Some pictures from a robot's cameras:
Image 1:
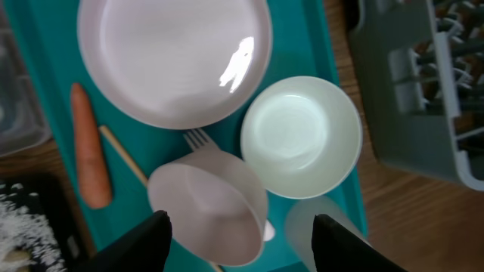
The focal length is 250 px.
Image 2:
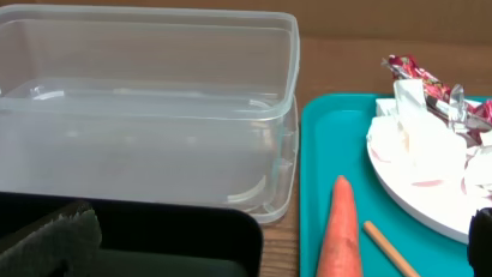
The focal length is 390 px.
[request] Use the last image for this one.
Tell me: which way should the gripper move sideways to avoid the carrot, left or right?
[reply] Left
